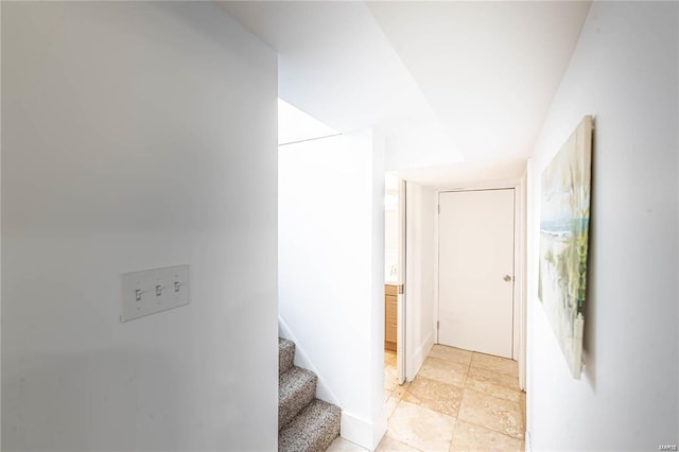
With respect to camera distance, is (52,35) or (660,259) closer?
(660,259)

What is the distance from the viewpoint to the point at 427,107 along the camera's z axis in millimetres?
1535

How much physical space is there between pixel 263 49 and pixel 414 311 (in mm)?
2700

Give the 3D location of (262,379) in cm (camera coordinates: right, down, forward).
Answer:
(-29, 58, 105)

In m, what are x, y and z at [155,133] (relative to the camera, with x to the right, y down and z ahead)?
(-0.49, -0.25, 0.73)

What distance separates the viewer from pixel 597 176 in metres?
0.63

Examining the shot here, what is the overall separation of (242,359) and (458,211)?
311 centimetres

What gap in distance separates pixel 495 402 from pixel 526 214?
1.67 m

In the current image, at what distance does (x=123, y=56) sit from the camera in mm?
668

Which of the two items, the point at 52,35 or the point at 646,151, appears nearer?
the point at 646,151

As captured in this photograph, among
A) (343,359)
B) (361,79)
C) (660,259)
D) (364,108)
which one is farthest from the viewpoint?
(343,359)

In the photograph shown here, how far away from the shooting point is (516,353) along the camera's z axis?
312cm

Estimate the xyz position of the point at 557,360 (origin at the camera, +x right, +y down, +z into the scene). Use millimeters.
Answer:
(826, 508, 1044)

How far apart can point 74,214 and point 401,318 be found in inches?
103

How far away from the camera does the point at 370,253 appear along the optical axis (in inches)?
74.0

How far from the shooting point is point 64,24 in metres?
0.58

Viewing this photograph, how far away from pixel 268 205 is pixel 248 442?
874 millimetres

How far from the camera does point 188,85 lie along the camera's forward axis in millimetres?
805

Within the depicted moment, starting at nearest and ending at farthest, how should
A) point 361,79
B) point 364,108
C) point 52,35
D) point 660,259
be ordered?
point 660,259, point 52,35, point 361,79, point 364,108

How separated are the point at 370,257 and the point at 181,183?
1321 millimetres

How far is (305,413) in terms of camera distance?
1.96 meters

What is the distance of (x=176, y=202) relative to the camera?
30.6 inches

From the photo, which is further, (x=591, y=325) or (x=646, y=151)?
(x=591, y=325)
